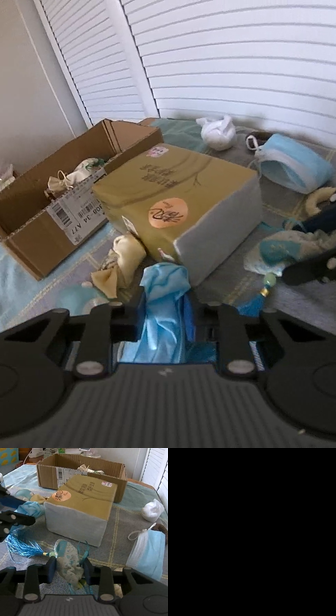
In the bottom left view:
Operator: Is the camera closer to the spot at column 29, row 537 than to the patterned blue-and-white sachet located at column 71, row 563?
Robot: No
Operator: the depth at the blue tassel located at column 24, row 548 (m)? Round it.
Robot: About 0.18 metres
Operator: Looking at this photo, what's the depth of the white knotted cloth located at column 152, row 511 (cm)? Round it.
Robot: About 24 centimetres
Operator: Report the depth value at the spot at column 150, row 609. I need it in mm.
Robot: About 46 millimetres
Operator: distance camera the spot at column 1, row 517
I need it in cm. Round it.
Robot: About 12 centimetres
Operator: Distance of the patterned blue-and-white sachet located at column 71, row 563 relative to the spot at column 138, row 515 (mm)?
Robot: About 217 millimetres
